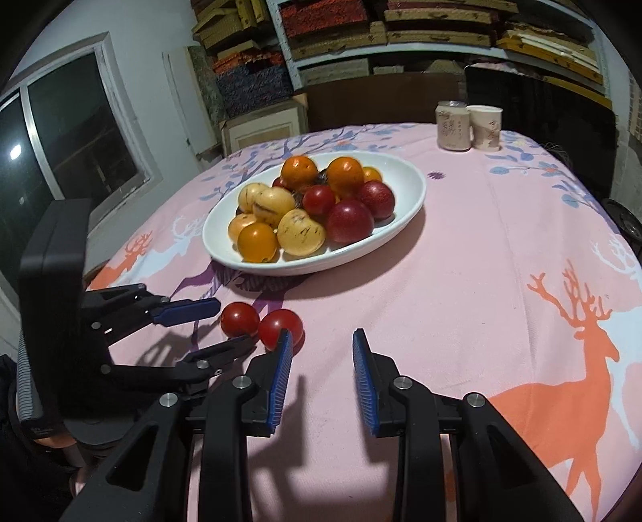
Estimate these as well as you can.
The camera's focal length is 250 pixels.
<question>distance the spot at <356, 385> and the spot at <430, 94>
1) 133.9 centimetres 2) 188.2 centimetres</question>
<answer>1</answer>
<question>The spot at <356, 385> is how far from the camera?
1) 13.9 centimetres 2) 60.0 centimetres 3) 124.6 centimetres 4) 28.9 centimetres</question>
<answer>1</answer>
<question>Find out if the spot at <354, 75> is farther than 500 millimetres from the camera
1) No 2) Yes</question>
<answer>2</answer>
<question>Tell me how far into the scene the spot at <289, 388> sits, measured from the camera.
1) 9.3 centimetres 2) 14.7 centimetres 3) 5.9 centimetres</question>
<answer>2</answer>
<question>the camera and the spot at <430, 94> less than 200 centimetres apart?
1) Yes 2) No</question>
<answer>1</answer>
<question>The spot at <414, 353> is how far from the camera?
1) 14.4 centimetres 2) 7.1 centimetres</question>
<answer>1</answer>
